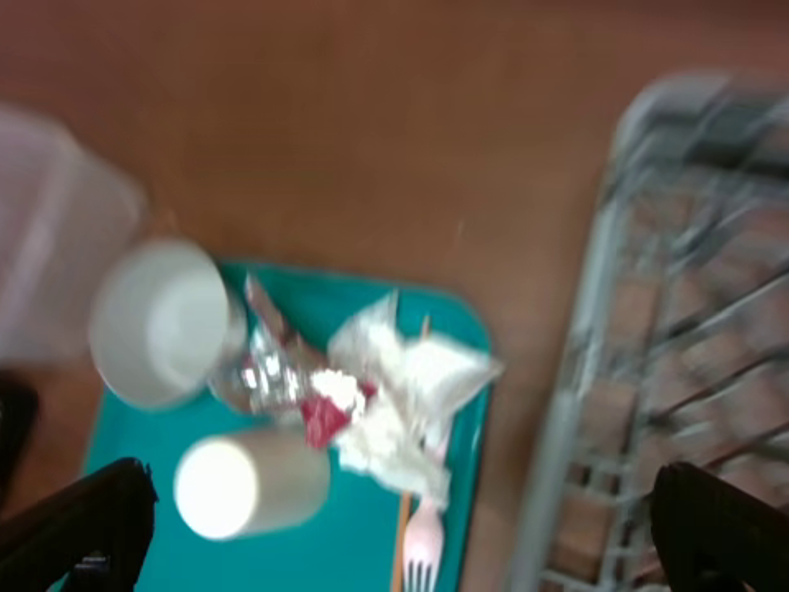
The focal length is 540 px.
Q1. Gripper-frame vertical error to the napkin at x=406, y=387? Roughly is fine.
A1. down 13 cm

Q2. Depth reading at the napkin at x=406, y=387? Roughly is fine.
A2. 34 cm

